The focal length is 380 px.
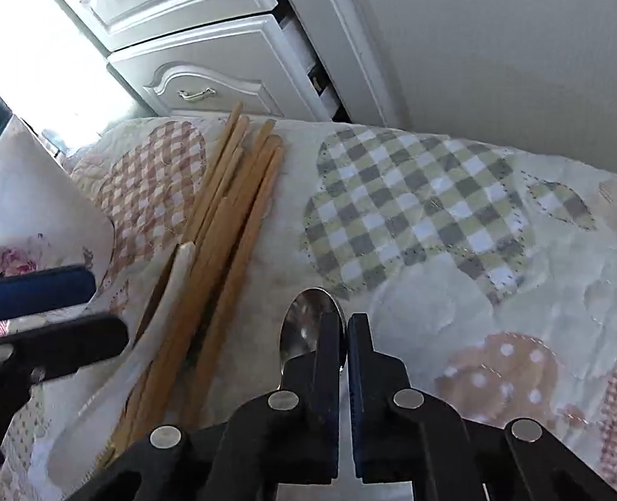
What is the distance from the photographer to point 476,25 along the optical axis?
0.258 meters

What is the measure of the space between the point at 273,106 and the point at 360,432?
0.480 meters

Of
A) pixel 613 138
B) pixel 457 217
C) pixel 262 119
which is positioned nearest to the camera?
pixel 457 217

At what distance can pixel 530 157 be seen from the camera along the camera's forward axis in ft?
0.457

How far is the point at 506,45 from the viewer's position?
26.0 cm

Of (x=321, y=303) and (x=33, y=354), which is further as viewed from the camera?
(x=321, y=303)

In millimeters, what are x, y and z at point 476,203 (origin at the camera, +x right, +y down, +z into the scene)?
(67, -19, 141)

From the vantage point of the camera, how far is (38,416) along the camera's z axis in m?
0.199

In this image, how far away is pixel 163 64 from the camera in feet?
1.716

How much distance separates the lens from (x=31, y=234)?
172 millimetres

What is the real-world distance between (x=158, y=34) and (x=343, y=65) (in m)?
0.304

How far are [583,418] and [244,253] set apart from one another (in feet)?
0.515

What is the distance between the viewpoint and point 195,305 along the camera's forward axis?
16.8 centimetres

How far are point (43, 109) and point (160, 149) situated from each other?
21.58 inches

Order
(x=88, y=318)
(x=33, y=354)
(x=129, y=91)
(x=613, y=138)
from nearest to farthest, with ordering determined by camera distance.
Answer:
(x=33, y=354), (x=88, y=318), (x=613, y=138), (x=129, y=91)

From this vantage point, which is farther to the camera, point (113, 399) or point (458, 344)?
point (113, 399)

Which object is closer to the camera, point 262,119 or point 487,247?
point 487,247

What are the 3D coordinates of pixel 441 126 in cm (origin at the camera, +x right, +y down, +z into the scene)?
(15.5, -14.6, 40.8)

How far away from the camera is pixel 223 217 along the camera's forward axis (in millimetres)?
189

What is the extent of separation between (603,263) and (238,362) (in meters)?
0.153

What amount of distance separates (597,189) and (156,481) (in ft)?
0.563

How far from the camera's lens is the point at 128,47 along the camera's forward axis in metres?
0.548

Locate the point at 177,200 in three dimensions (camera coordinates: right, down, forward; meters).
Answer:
(-0.082, -0.030, 0.225)
